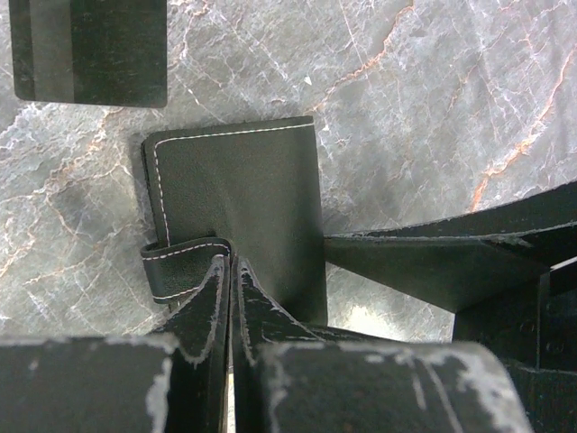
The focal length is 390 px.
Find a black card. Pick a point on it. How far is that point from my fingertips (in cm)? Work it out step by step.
Where the fingertips would meet: pixel (230, 266), depth ≈ 14.9 cm
Black card: pixel (87, 42), depth ≈ 14.1 cm
Forward = object depth - fingertip depth = 14.1 - 14.9 = -0.8 cm
Right of the fingertips ≈ -5.2 cm
Down from the fingertips ≈ -8.2 cm
Straight-line distance = sqrt(forward^2 + right^2 + down^2) = sqrt((-0.8)^2 + (-5.2)^2 + (-8.2)^2) = 9.7 cm
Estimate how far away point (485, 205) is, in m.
0.248
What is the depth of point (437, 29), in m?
0.209
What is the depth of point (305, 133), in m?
0.173
